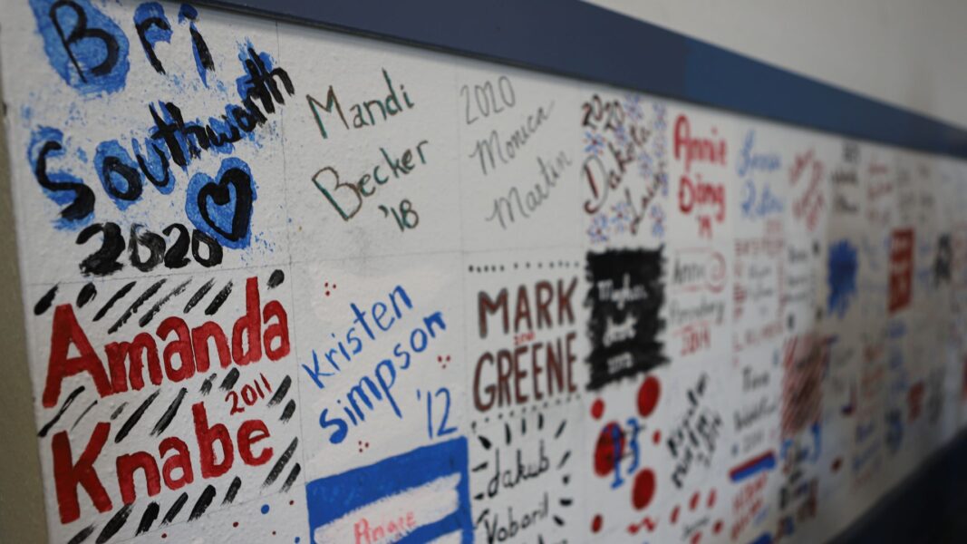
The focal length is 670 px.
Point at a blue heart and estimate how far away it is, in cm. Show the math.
Location: (224, 203)
Opposite edges: (221, 161), (226, 246)
Apparent span = sqrt((226 - 221)^2 + (246 - 161)^2) = 85 px
Physical span ≈ 7.0 cm
Distance from the camera = focal length * physical span / apparent span = 670 * 7.0 / 85 = 55.2 cm
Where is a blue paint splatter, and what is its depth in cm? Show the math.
Location: (841, 276)
Opposite edges: (839, 317), (845, 240)
Apparent span = sqrt((845 - 839)^2 + (317 - 240)^2) = 77 px
Physical span ≈ 15.1 cm
Distance from the camera = focal length * physical span / apparent span = 670 * 15.1 / 77 = 131.4 cm
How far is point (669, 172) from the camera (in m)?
0.899
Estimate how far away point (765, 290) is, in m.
1.096
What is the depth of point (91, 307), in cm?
50.7
